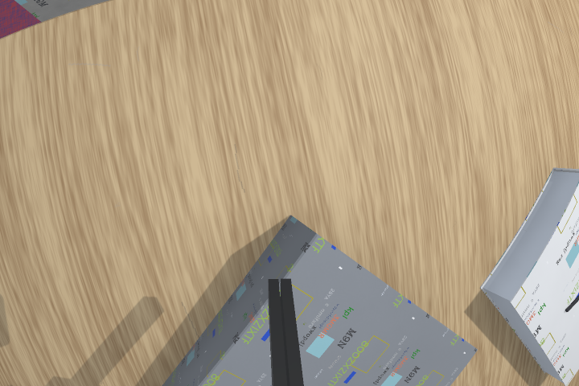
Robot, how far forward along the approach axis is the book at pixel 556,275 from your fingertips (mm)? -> 54mm.
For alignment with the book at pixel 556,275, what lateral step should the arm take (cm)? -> Right: 22.2cm.
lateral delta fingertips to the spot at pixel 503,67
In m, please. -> Right: 0.184m.
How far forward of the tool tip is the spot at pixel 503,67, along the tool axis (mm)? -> 145mm.
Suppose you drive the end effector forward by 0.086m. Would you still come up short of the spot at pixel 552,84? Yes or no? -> Yes.
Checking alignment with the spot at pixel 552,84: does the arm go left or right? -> Right.
